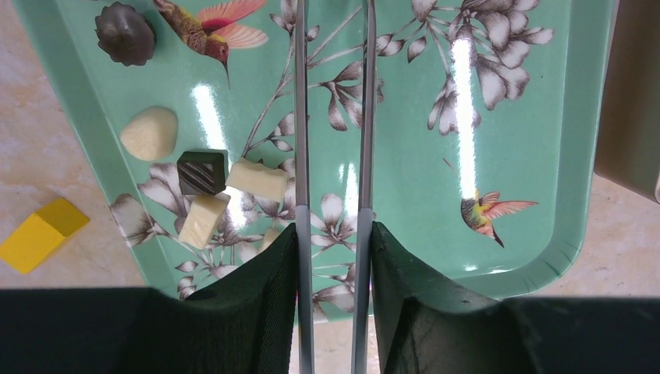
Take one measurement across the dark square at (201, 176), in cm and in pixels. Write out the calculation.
Real size ≈ 2.7 cm
Edge pixels: (201, 152), (201, 194)
Size in the image = 194 - 152 = 42 px
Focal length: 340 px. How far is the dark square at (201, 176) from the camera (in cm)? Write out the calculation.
Distance from the camera = focal length · real size / size in the image = 340 · 2.7 / 42 = 21.9 cm
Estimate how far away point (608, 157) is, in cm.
20.8
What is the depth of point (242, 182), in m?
0.206
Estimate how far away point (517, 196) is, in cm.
22.9
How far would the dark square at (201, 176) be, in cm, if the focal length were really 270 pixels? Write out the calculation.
Distance from the camera = focal length · real size / size in the image = 270 · 2.7 / 42 = 17.4 cm
